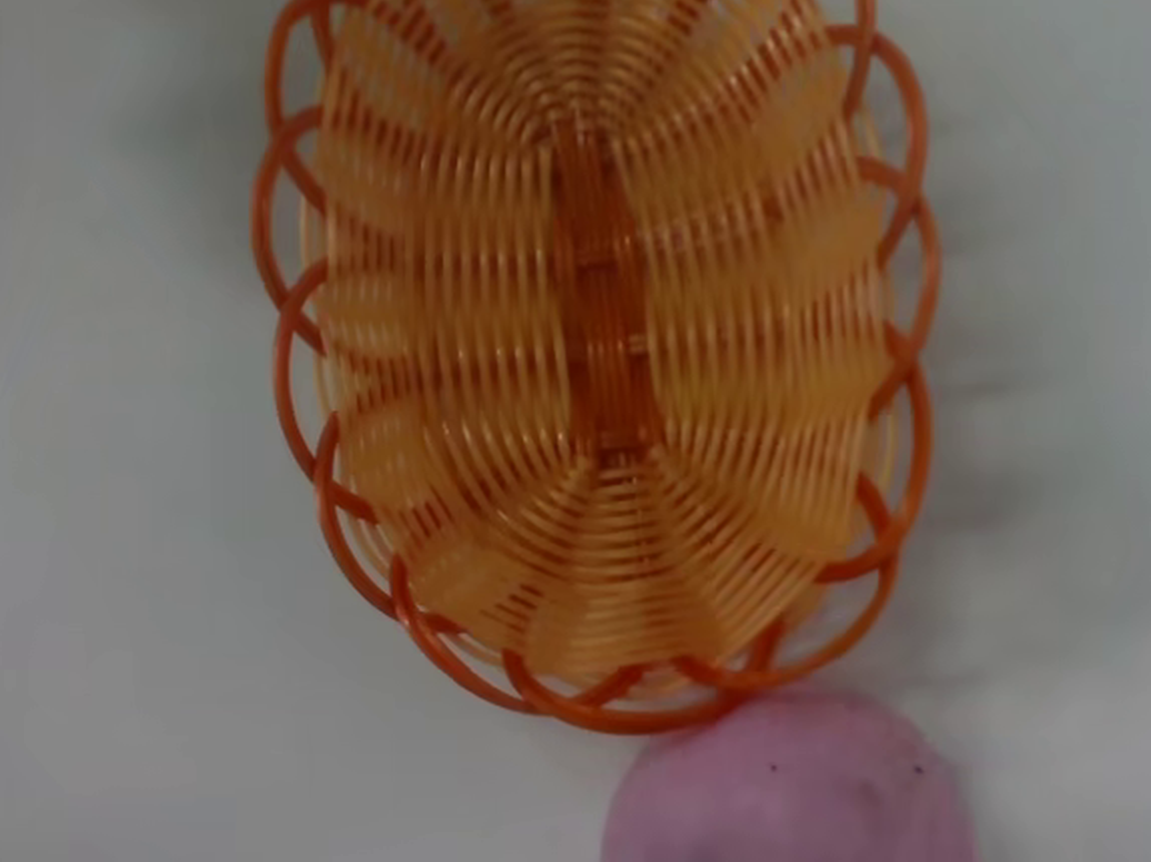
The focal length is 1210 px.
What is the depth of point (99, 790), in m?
0.240
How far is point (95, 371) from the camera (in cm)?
26.2
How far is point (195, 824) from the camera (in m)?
0.238
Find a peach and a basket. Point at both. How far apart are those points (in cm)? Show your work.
Peach: pixel (793, 782), depth: about 19.3 cm
Basket: pixel (592, 301), depth: about 25.5 cm
Gap across the image: about 8.6 cm
Depth gap = 25.5 - 19.3 = 6.2 cm
Distance = sqrt(gap across the image^2 + depth gap^2) = sqrt(8.6^2 + 6.2^2) = 10.6 cm
